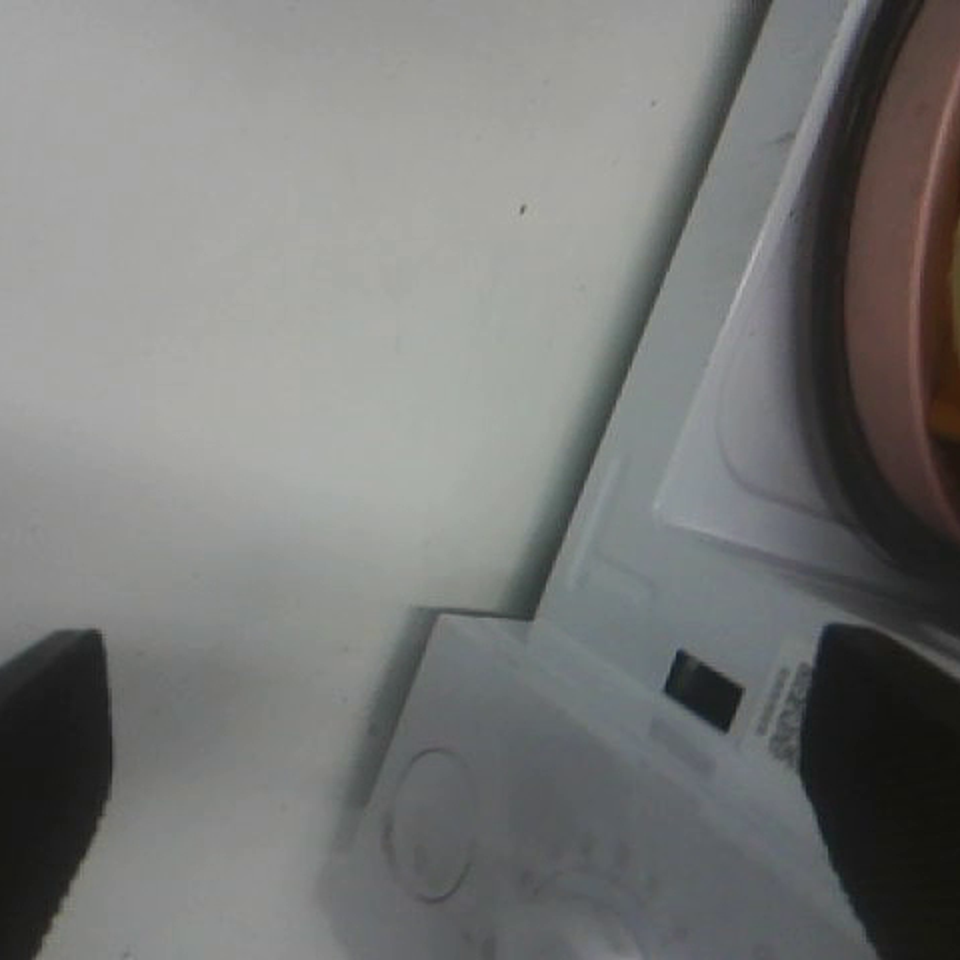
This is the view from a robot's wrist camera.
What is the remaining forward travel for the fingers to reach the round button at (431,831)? 0.107 m in the pointing direction.
